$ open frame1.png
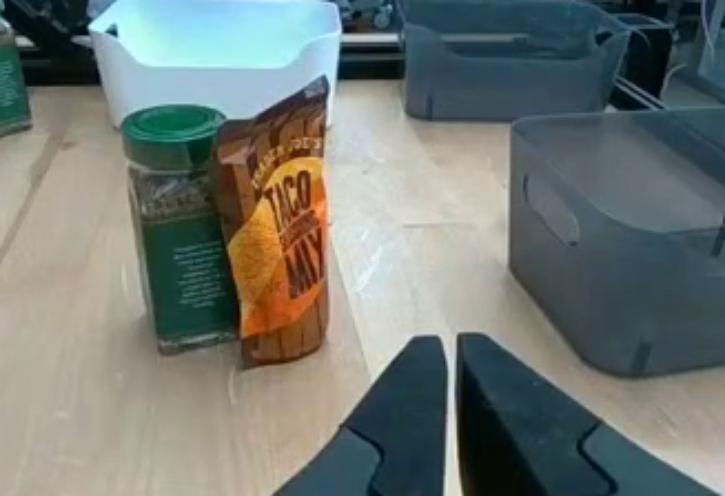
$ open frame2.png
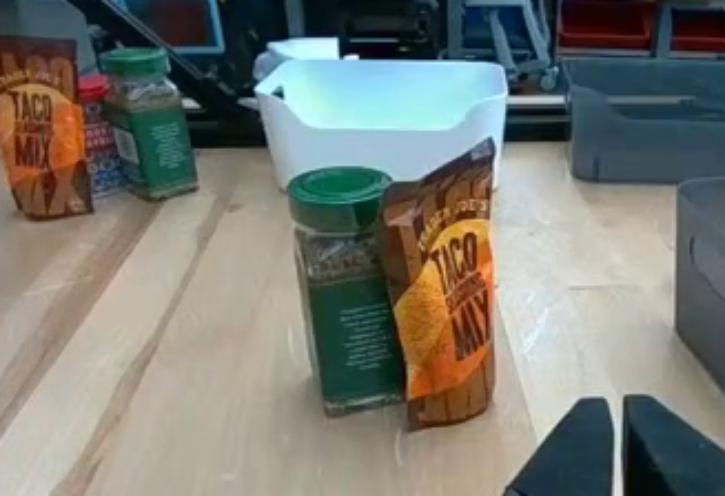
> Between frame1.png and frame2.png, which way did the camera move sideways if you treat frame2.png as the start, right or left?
right
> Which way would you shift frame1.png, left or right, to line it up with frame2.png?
right
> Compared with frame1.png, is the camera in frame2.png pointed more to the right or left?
left
